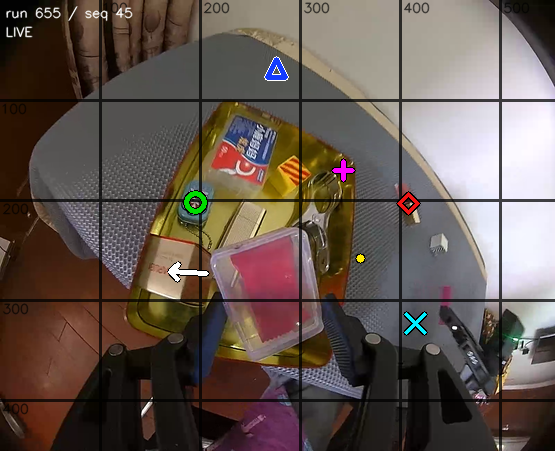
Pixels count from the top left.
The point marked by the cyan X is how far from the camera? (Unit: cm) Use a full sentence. The range from the camera to the point marked by the cyan X is 29.0 cm.
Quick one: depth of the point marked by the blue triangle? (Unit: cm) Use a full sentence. From the lens, the point marked by the blue triangle is about 32.8 cm away.
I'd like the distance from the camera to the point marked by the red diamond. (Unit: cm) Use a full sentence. The point marked by the red diamond lies at roughly 33.3 cm from the camera.
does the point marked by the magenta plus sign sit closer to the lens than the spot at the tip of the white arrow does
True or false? False.
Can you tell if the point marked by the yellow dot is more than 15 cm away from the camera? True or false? True.
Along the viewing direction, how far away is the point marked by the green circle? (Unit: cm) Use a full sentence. The camera sees the point marked by the green circle at a depth of 18.4 cm.
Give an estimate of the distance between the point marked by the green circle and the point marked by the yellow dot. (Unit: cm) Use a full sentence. Taking depth into account, the point marked by the green circle and the point marked by the yellow dot are 22.0 cm apart.
